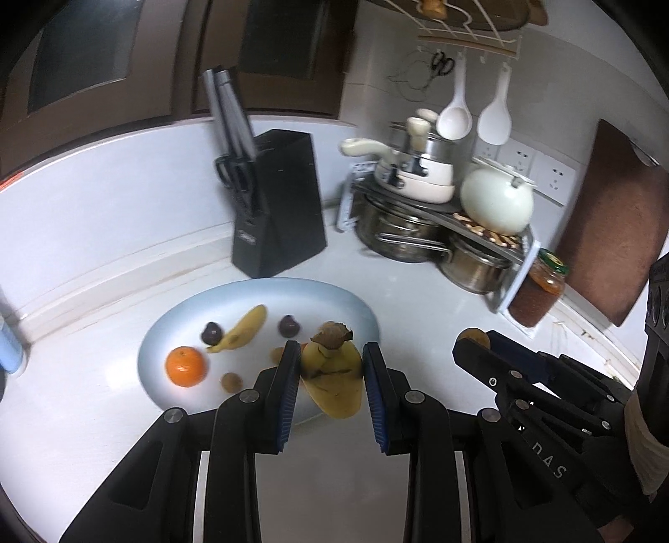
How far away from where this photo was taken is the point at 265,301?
36.6cm

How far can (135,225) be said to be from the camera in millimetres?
302

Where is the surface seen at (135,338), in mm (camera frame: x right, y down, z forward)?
(-270, 75, 274)

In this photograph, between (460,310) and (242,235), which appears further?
(460,310)

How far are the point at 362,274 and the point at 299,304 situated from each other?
152mm

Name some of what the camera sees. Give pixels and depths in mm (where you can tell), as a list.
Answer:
- cream kettle (497, 200): 373 mm
- black knife block (278, 209): 353 mm
- small banana (246, 328): 295 mm
- wooden board (614, 234)
- pale blue oval plate (359, 305): 365 mm
- yellow banana (332, 378): 102 mm

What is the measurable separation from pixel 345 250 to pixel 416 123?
0.304 m

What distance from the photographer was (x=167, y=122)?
0.279 meters

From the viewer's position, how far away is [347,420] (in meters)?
0.246

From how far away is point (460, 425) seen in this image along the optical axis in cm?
6.4

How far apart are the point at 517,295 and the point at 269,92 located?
2.077ft

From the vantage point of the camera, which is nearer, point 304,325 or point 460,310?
point 304,325

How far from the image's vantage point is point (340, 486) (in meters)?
0.186

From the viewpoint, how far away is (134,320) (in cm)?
29.7

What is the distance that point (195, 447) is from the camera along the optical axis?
6.2cm

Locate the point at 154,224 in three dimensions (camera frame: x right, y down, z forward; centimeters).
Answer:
(-27.8, -9.4, 32.6)

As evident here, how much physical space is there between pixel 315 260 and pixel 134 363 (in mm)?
360

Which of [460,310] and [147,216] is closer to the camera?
[147,216]
